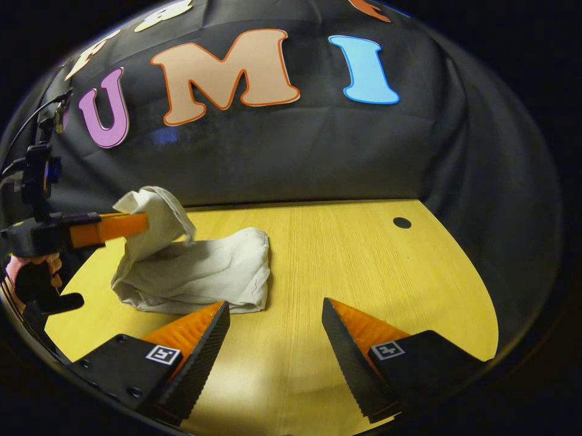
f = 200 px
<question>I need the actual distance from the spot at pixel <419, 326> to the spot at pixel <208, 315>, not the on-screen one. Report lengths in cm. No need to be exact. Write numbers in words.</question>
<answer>Thirty-three centimetres</answer>
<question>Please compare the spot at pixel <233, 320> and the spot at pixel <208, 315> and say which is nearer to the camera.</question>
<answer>The spot at pixel <208, 315></answer>
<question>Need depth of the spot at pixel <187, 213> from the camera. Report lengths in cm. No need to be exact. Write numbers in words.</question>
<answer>Sixty-five centimetres</answer>
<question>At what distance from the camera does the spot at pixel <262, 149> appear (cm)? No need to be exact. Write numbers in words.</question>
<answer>Fifty centimetres</answer>
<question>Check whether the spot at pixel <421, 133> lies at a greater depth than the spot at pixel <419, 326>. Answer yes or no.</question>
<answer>Yes</answer>
